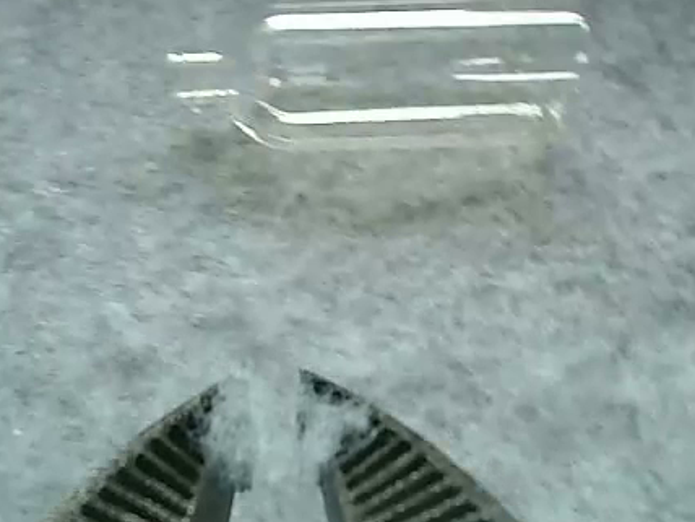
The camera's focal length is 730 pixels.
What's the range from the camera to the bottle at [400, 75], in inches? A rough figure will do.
10
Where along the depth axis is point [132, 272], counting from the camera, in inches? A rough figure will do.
8
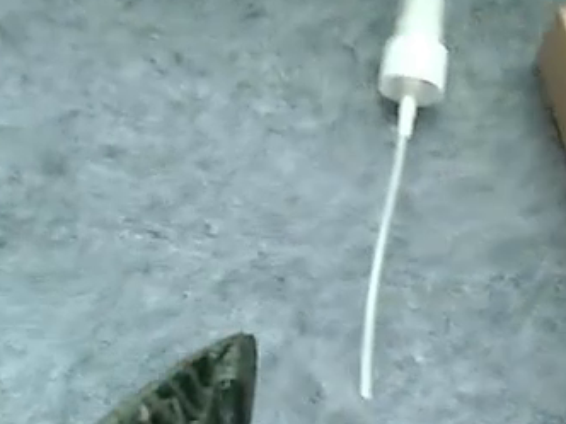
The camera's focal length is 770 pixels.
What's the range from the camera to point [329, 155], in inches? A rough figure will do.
11
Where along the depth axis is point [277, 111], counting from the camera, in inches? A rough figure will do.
11
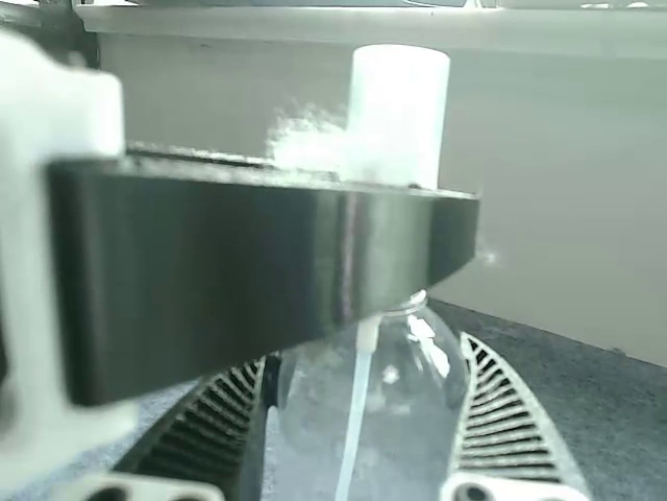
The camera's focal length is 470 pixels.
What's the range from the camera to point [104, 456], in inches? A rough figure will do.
11
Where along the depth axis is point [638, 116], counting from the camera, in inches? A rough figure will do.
14
